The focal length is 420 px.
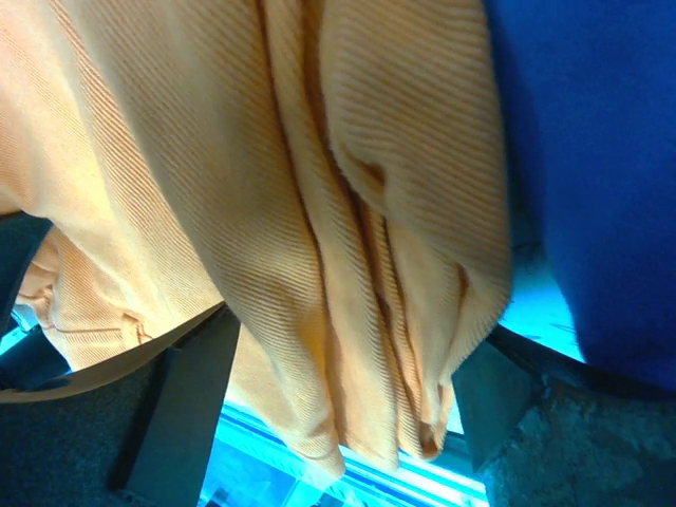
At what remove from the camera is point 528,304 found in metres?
0.129

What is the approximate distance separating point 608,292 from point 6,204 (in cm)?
24.5

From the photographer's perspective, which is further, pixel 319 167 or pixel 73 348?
pixel 73 348

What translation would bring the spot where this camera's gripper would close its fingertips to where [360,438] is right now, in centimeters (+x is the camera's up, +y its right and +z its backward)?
(-4.9, 0.8, -0.5)

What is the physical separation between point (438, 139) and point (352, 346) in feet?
0.226

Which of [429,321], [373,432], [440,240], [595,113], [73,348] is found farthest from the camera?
[73,348]

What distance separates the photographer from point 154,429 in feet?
0.275

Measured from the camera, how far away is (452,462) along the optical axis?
22.5 centimetres

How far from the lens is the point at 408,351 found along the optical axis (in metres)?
0.119

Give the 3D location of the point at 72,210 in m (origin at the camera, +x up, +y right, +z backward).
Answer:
(0.021, -0.119, -0.181)

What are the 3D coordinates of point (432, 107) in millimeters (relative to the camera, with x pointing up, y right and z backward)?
(27, 16, -73)

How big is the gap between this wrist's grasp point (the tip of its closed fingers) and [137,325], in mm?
132

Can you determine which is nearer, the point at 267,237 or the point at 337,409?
the point at 267,237

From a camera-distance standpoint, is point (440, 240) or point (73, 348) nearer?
point (440, 240)

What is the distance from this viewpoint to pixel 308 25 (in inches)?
3.03

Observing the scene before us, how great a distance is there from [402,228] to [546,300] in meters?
0.061

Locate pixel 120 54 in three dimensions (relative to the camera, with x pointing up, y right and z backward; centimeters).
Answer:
(4.3, -4.6, -8.5)

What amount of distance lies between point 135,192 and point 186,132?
0.054 meters

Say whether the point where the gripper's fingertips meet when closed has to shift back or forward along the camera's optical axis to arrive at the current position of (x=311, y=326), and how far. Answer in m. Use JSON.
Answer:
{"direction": "back", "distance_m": 0.029}

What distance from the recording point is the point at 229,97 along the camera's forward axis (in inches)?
3.29

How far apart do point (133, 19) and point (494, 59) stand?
0.068m

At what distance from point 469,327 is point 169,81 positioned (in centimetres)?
8.6

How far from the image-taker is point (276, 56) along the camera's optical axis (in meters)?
0.080

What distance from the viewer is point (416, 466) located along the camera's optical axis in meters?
0.245

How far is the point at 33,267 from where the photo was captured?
0.217m

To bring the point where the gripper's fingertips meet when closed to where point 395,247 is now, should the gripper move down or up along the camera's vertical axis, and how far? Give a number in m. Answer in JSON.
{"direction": "up", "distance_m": 0.021}

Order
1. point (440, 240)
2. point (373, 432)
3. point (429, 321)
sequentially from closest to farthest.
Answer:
point (440, 240)
point (429, 321)
point (373, 432)
